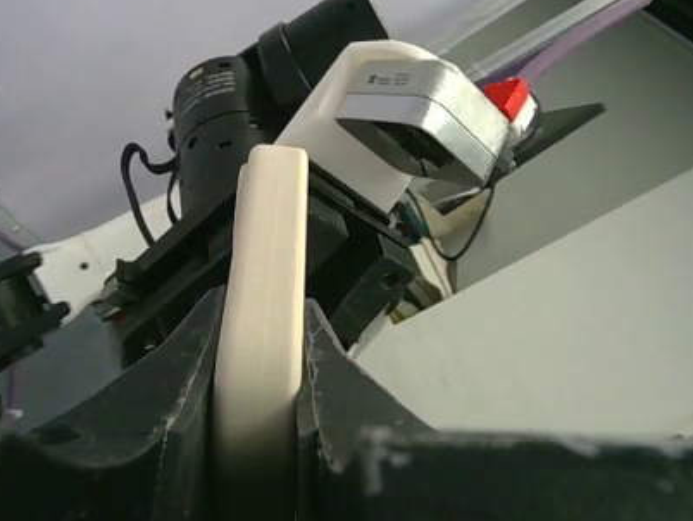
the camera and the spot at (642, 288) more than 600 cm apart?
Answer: no
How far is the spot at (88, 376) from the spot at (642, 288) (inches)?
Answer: 86.4 in
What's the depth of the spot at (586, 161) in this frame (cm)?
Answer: 305.5 cm
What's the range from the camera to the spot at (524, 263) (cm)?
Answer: 275.7 cm
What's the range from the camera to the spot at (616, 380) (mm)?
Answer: 2367 mm
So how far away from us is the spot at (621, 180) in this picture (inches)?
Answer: 115.6 in
